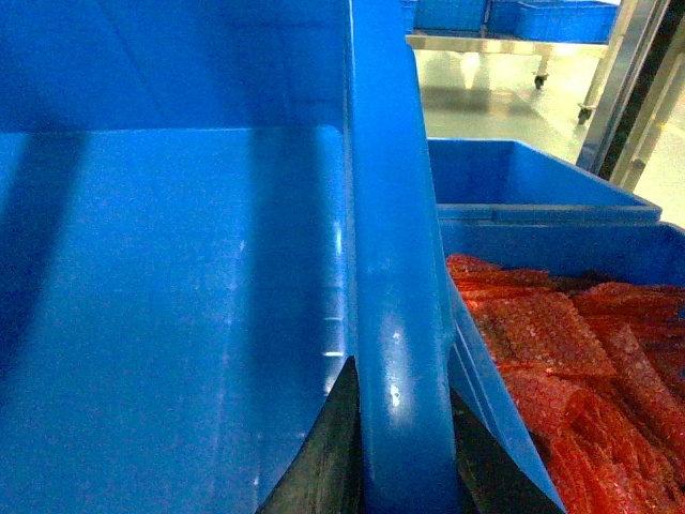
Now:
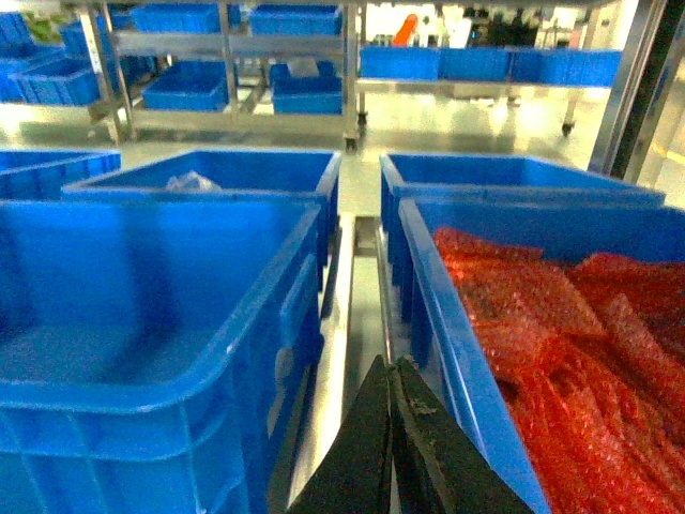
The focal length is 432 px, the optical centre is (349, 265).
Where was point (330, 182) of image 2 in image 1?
hidden
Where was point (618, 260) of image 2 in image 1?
[621, 288]
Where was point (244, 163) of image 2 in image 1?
hidden
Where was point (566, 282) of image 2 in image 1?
[576, 313]
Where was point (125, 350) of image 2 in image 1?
hidden
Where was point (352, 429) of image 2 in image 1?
on the gripper
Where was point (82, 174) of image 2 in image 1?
hidden
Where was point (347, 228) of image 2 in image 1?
hidden
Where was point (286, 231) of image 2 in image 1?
hidden
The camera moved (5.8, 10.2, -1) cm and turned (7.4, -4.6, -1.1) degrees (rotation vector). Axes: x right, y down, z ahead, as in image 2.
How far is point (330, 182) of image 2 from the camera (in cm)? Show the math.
Match in image 1: hidden, so can't triangulate
Depth by eye ≈ 64.3 cm
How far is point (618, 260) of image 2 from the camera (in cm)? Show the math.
Match in image 1: (621, 288)
Lens distortion: small
With the camera's turn undone = (621, 288) rotated by (-7.4, 4.6, 1.1) degrees = (676, 354)
Parallax in y = 354 - 260 = 94 px
Pixels from centre = 354 - 265 = 89 px
Depth = (focal length * move down - pixels from centre * move ahead) / parallax = (432 * 10.2 - 89 * (-1)) / 94 = (4406.4 - (-89)) / 94 = 4495.4 / 94 = 47.8 cm
